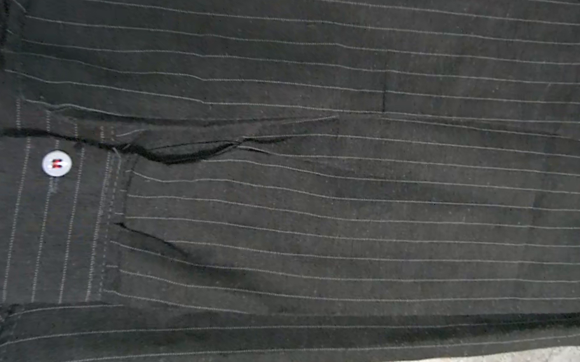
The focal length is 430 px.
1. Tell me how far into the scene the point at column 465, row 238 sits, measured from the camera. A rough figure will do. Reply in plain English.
I'd estimate 272 mm.
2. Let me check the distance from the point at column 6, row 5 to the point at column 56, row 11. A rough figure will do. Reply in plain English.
21 mm
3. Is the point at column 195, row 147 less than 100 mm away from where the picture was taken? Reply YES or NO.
NO
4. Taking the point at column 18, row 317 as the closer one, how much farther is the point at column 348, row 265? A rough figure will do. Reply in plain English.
The point at column 348, row 265 is farther by 44 mm.
